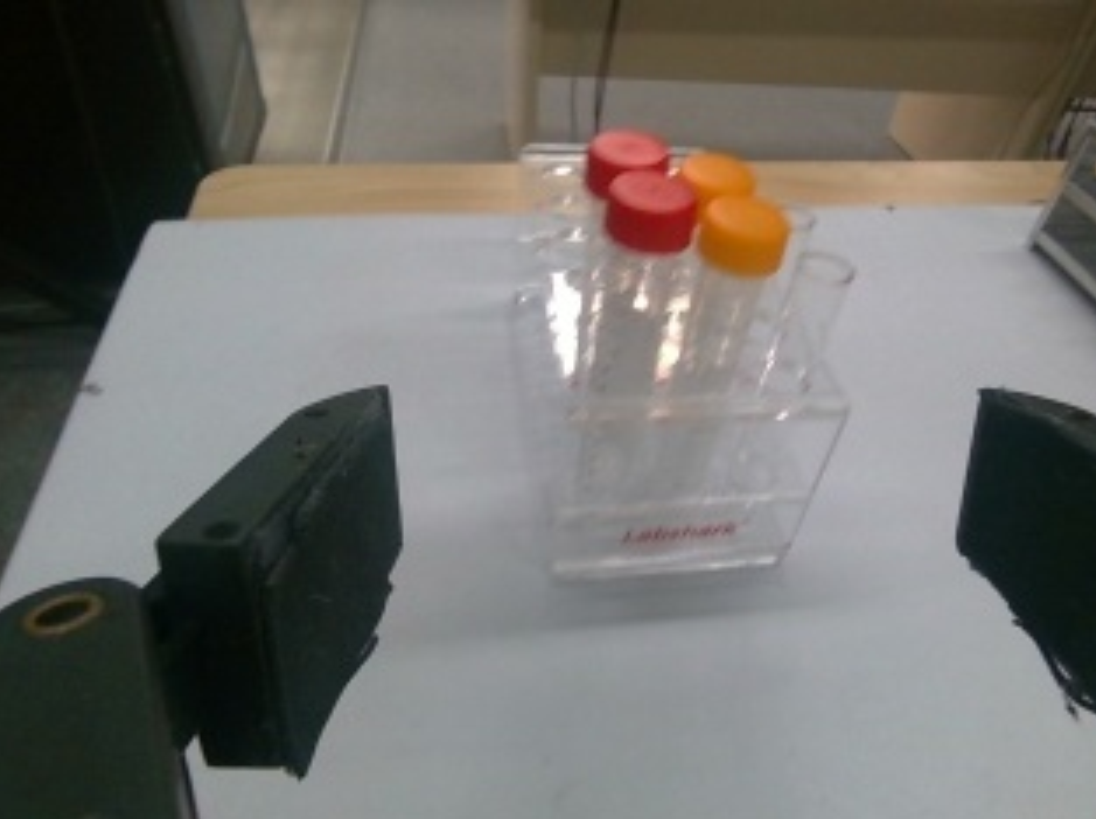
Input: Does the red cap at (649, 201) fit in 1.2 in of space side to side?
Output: Yes.
